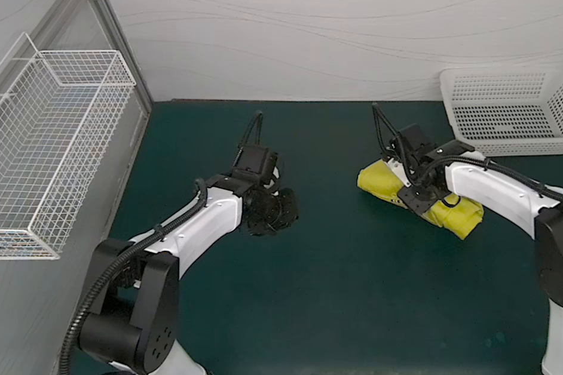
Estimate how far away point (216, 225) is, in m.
0.596
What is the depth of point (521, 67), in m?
1.173
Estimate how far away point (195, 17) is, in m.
1.034
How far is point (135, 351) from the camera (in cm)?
45.1
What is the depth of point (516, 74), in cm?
119.5
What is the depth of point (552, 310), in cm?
58.0
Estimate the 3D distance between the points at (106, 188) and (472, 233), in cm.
85.6
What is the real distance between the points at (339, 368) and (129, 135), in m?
0.820
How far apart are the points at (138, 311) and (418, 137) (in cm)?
50.9
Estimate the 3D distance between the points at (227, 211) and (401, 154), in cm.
31.9
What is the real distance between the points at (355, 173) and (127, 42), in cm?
65.4
